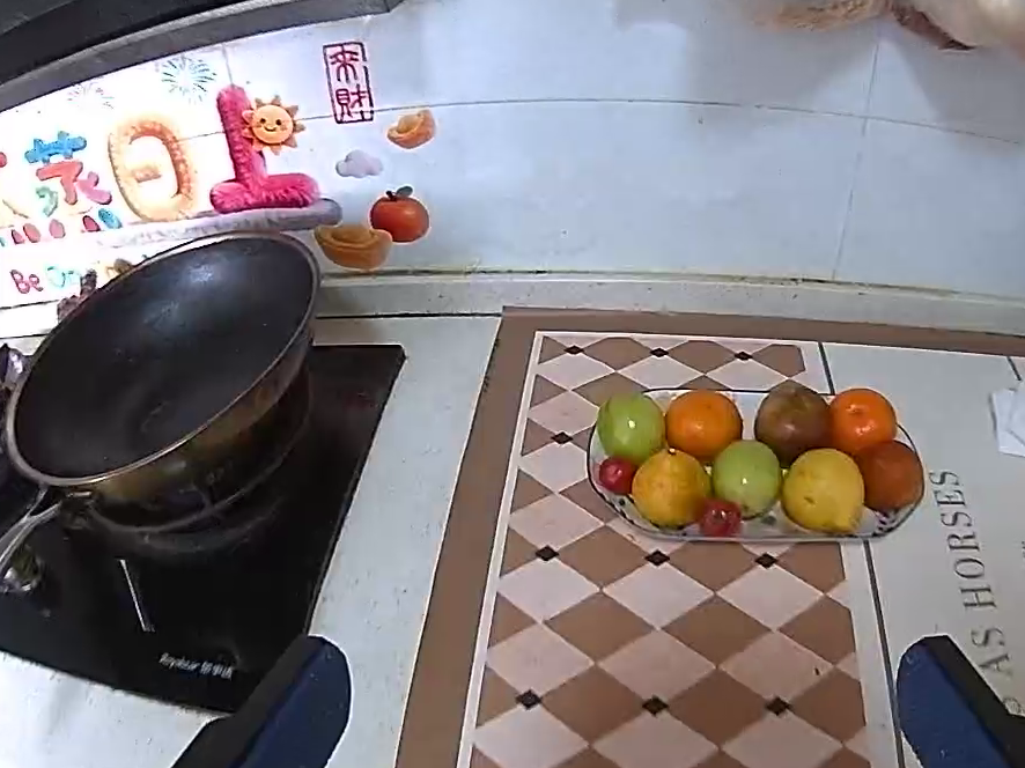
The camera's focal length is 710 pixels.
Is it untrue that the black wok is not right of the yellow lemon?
no
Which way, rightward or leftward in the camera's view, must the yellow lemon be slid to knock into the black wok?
leftward
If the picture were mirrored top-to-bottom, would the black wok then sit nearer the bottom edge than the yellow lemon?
yes
